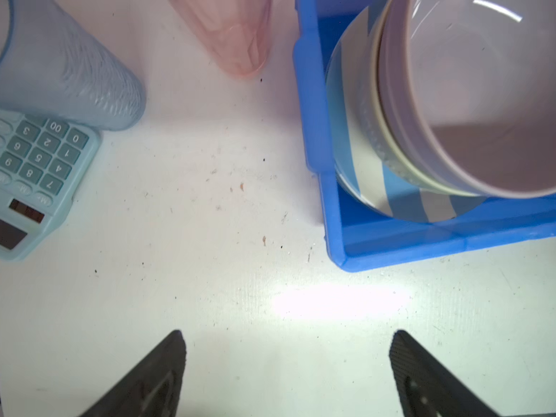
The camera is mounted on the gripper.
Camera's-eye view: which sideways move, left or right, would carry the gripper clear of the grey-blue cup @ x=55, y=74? right
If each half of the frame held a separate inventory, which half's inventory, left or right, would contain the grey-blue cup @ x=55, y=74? left
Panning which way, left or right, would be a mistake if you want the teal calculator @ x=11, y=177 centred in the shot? right
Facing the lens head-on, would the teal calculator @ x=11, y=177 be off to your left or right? right
